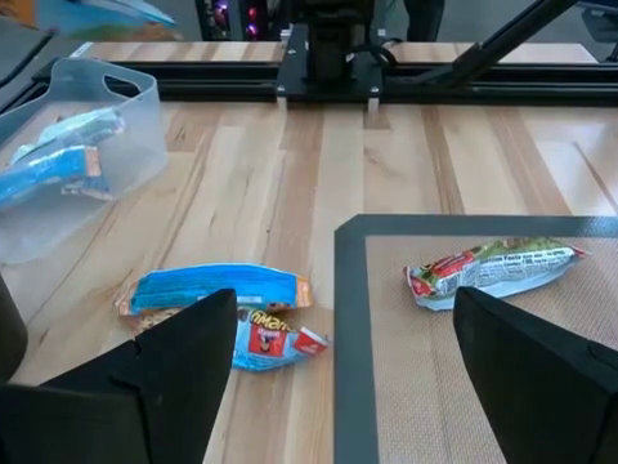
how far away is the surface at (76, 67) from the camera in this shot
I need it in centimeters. 43.0
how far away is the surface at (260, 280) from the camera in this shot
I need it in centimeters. 28.4
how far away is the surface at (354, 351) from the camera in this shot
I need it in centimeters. 27.0
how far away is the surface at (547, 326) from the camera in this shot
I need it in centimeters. 8.0
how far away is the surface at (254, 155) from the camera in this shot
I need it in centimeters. 43.1
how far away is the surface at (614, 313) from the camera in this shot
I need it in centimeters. 28.3
